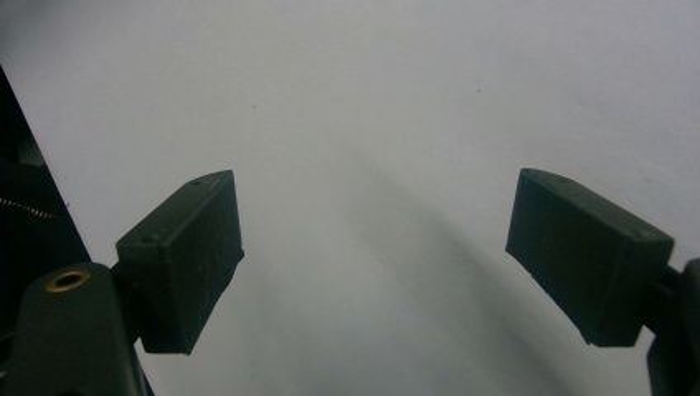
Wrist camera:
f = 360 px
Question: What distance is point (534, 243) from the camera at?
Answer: 3.6 inches

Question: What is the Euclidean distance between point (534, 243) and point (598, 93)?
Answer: 3.6 inches

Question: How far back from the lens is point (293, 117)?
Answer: 7.1 inches

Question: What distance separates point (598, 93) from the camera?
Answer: 5.6 inches

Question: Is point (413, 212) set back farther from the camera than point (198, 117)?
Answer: no

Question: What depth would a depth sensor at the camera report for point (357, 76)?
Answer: 7.0 inches

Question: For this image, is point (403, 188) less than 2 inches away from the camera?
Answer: no

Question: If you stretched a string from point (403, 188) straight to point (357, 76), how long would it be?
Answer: 2.6 inches

